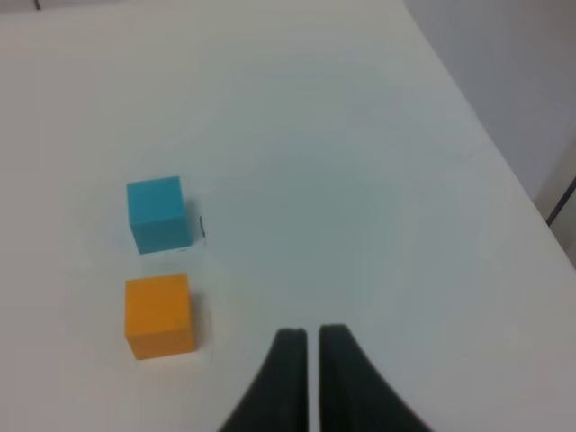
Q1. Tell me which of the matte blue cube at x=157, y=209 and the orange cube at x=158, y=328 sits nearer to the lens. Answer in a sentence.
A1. Measured from the camera, the closer of the matte blue cube at x=157, y=209 and the orange cube at x=158, y=328 is the orange cube.

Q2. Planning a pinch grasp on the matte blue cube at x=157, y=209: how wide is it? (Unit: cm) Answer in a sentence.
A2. From the image, the width of the matte blue cube at x=157, y=209 is estimated at 4.0 centimeters.

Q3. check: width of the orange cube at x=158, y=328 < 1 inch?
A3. no

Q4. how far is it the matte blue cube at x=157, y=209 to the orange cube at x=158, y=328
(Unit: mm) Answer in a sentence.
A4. The segment joining the matte blue cube at x=157, y=209 and the orange cube at x=158, y=328 has a length of 96 millimeters.

